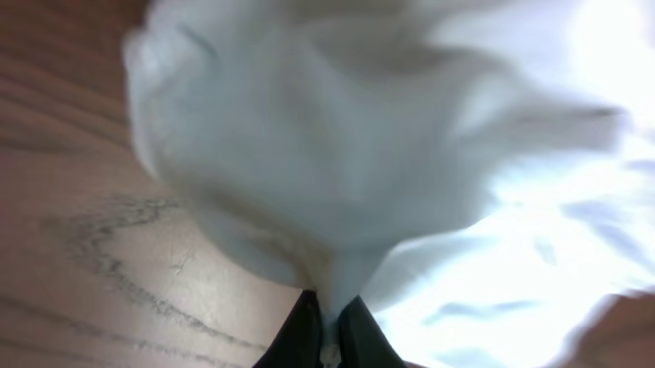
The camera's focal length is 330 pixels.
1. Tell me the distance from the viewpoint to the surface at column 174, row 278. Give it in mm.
145 mm
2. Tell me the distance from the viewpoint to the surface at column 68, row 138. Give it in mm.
125 mm
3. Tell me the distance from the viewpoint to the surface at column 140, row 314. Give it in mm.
145 mm
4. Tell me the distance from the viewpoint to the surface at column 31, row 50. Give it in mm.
116 mm
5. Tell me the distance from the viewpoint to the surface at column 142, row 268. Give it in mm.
141 mm
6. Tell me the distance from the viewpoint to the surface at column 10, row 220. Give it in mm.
126 mm
